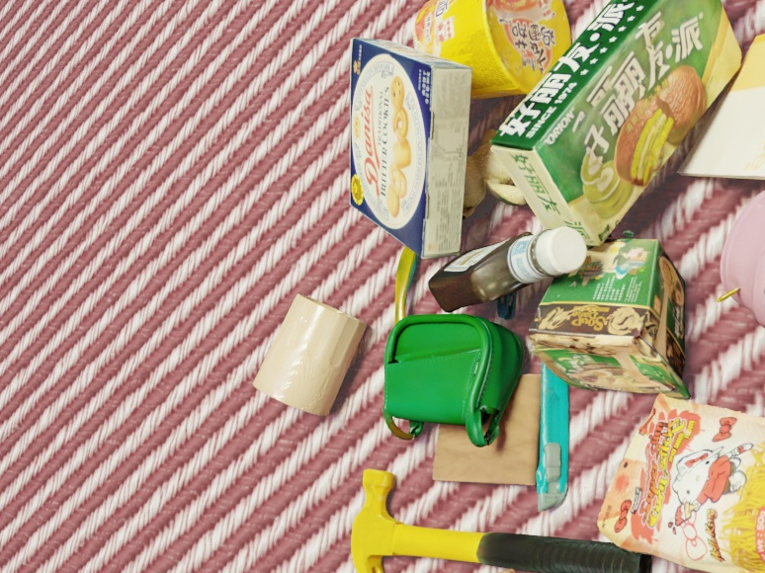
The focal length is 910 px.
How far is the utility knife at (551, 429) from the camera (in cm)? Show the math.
Edges: (554, 373), (550, 509)
Real span parallel to the image plane ≈ 12.1 cm
Span in the image = √((554 − 550)² + (509 − 373)²) = 136 px
Depth = focal length × real span / span in the image = 910 × 12.1 / 136 = 81.0 cm
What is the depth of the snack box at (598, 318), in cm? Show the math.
Edges: (528, 329), (685, 328)
Real span parallel to the image plane ≈ 13.2 cm
Span in the image = √((685 − 528)² + (329 − 328)²) = 157 px
Depth = focal length × real span / span in the image = 910 × 13.2 / 157 = 76.5 cm
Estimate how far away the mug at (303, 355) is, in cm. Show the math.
Edges: (332, 307), (287, 405)
Real span parallel to the image plane ≈ 11.4 cm
Span in the image = √((332 − 287)² + (405 − 307)²) = 108 px
Depth = focal length × real span / span in the image = 910 × 11.4 / 108 = 96.1 cm
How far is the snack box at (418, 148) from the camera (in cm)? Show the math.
Edges: (414, 49), (403, 244)
Real span parallel to the image plane ≈ 19.2 cm
Span in the image = √((414 − 403)² + (244 − 49)²) = 195 px
Depth = focal length × real span / span in the image = 910 × 19.2 / 195 = 89.6 cm
